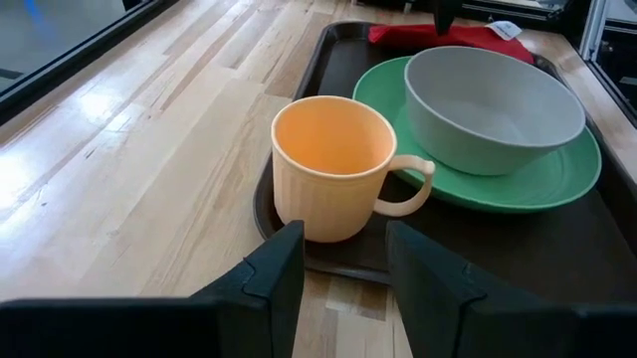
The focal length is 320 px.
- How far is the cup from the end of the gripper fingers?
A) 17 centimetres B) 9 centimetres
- A
